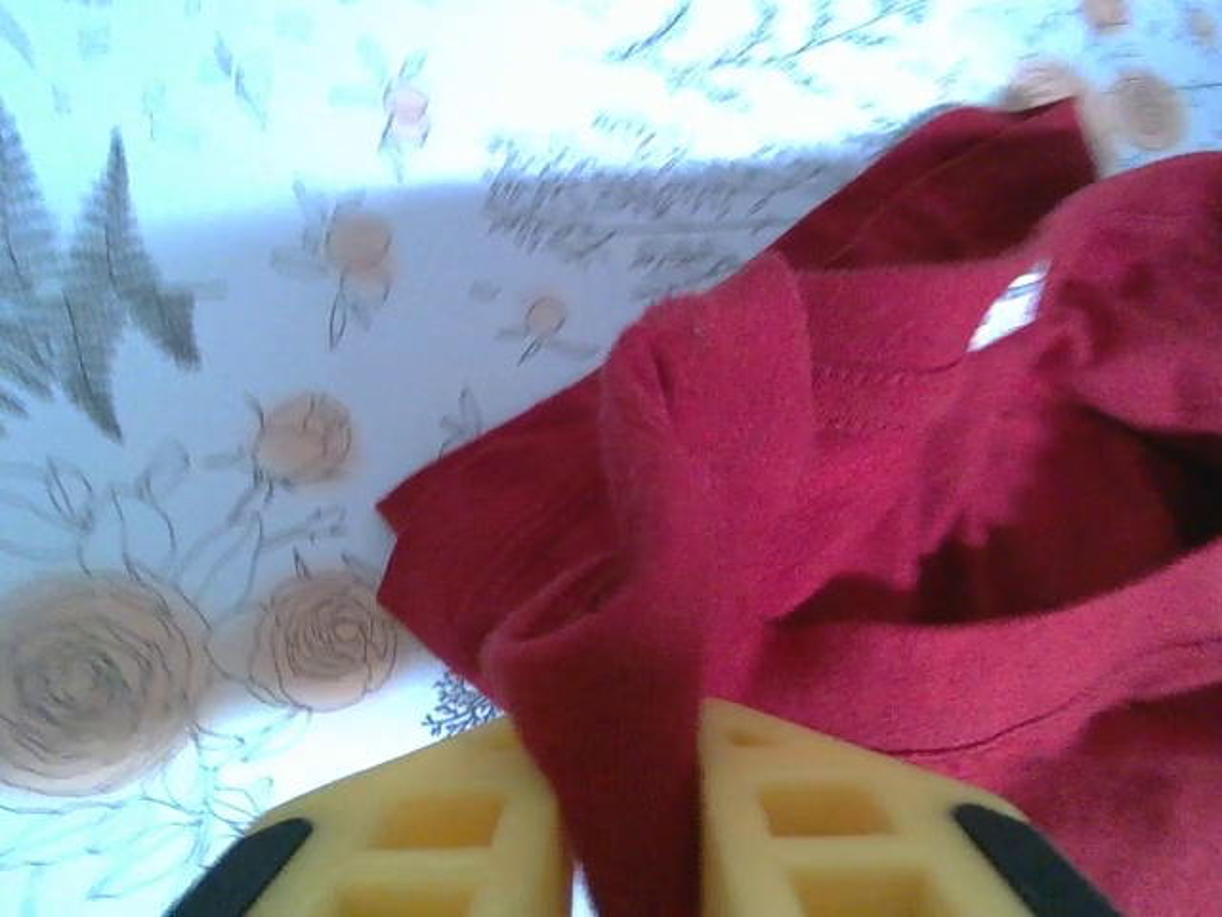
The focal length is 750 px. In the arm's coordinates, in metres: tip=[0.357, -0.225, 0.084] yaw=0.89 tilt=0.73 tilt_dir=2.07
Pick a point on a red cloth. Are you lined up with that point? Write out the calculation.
Red cloth: pixel (923, 549)
Spot straight below the gripper: (529, 689)
Offset right in the image ≈ 0.085 m
Offset up in the image ≈ 0.029 m
Image right, in the arm's axes = (cos(yaw), sin(yaw)) = (cos(0.89), sin(0.89)) = (0.629, 0.777)
Image up, in the arm's axes = (-sin(yaw), cos(yaw)) = (-0.777, 0.629)
Move = offset right * image right + offset up * image up = 0.085 * (0.629, 0.777) + 0.029 * (-0.777, 0.629) = (0.031, 0.084) m
New position = tip + move = (0.357, -0.225) + (0.031, 0.084) = (0.388, -0.141) m
Length of the move = sqrt(0.031^2 + 0.084^2) = 0.090 m
Lined up (within 0.02 m)? 0.090 >= 0.02, so no
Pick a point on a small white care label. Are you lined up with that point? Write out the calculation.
Small white care label: pixel (1016, 306)
Spot straight below the gripper: (529, 689)
Offset right in the image ≈ 0.103 m
Offset up in the image ≈ 0.082 m
Image right, in the arm's axes = (cos(yaw), sin(yaw)) = (cos(0.89), sin(0.89)) = (0.629, 0.777)
Image up, in the arm's axes = (-sin(yaw), cos(yaw)) = (-0.777, 0.629)
Move = offset right * image right + offset up * image up = 0.103 * (0.629, 0.777) + 0.082 * (-0.777, 0.629) = (0.001, 0.132) m
New position = tip + move = (0.357, -0.225) + (0.001, 0.132) = (0.358, -0.093) m
Length of the move = sqrt(0.001^2 + 0.132^2) = 0.132 m
Lined up (within 0.02 m)? 0.132 >= 0.02, so no
